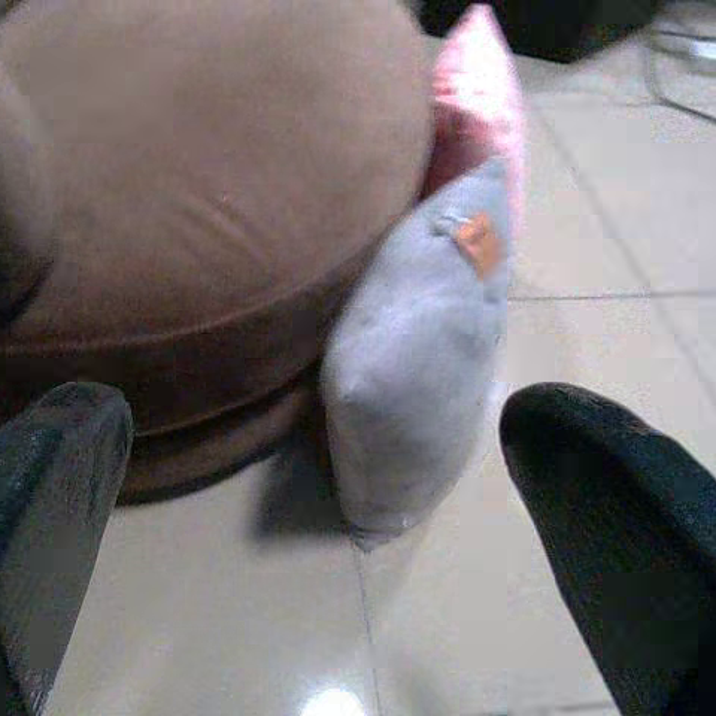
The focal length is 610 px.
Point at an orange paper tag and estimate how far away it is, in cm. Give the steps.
Position in the image: (475, 237)
Endpoints: (467, 222), (496, 266)
Apparent size = √((496 − 467)² + (266 − 222)²) = 53 px
Physical size ≈ 4.6 cm
Distance = focal length × physical size / apparent size = 610 × 4.6 / 53 = 52.9 cm
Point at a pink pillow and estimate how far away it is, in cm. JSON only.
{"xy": [479, 108], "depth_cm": 67.7}
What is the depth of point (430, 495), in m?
0.664
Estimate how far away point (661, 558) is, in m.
0.066
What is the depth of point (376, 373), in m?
0.448
